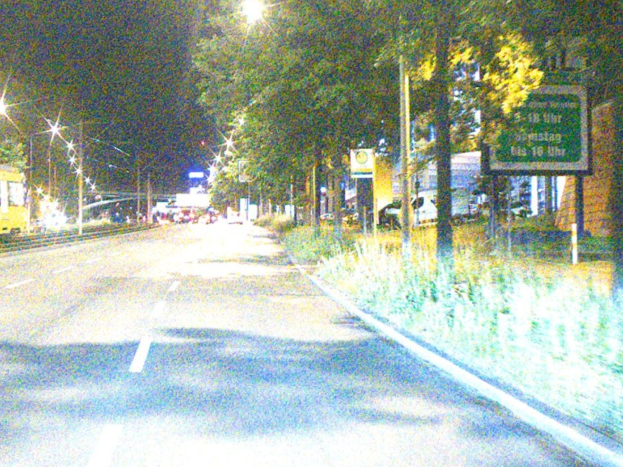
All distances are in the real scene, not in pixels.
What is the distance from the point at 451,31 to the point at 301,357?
7.99 metres

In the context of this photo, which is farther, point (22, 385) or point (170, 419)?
point (22, 385)

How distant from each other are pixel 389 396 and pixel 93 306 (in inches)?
388

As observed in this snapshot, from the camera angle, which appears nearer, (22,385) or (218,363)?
(22,385)

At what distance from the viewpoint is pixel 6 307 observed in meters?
18.2

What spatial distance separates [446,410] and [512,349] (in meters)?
1.86

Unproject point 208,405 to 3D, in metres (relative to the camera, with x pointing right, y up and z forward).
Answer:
(-0.85, -1.35, 9.42)

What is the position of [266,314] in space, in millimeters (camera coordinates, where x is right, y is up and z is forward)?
(-718, -1231, 18107)

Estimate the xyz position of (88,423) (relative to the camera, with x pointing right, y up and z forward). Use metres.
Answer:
(-1.65, -1.35, 8.46)

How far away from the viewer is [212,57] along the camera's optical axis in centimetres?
4007

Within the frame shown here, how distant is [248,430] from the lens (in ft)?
27.5

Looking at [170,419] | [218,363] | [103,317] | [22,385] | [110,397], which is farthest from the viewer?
[103,317]

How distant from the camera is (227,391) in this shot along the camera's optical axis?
33.3ft

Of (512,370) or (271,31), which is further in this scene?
(271,31)

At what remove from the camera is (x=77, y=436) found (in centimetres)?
800

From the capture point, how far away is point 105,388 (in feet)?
33.7

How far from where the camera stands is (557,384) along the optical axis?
9.59m

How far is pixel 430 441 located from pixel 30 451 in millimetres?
2770

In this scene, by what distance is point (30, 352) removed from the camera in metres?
12.6

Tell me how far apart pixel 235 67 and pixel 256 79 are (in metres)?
0.82

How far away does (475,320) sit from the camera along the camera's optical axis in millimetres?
13266

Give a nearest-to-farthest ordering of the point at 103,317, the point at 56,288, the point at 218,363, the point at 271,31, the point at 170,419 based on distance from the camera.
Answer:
the point at 170,419, the point at 218,363, the point at 103,317, the point at 56,288, the point at 271,31

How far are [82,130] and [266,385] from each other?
68095 millimetres
